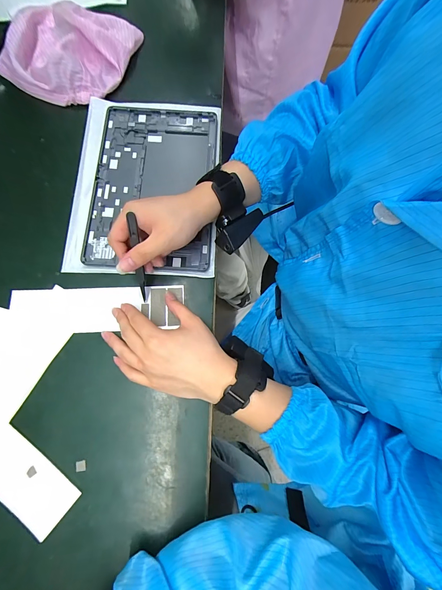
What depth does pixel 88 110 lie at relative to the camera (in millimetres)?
421

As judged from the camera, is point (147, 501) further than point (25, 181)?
No

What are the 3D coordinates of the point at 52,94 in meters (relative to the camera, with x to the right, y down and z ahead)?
(-0.261, -0.310, 0.421)

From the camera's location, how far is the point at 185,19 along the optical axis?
20.69 inches

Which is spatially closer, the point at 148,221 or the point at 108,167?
the point at 148,221

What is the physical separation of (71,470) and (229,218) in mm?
347

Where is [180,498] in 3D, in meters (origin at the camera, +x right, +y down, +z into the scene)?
(-0.045, 0.225, 0.299)

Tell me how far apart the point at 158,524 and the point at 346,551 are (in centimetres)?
36.2

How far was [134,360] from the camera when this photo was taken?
0.307m

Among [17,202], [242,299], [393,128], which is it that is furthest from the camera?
[242,299]

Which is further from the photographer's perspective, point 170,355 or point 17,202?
point 17,202

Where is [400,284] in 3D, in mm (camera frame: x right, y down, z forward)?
(120, -7, 182)

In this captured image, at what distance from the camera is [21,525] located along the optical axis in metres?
0.292

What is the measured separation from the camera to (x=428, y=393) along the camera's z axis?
16.7cm

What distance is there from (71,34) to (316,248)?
512mm

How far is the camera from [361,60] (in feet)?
0.896

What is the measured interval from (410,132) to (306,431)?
0.878ft

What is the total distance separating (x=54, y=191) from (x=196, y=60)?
1.532ft

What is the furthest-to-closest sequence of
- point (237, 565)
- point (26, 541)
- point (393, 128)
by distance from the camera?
point (26, 541) → point (237, 565) → point (393, 128)

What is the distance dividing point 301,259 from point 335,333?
0.344ft

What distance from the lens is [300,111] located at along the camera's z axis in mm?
326

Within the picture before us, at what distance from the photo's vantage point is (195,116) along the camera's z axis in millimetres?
426

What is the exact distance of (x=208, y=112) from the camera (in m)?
0.421
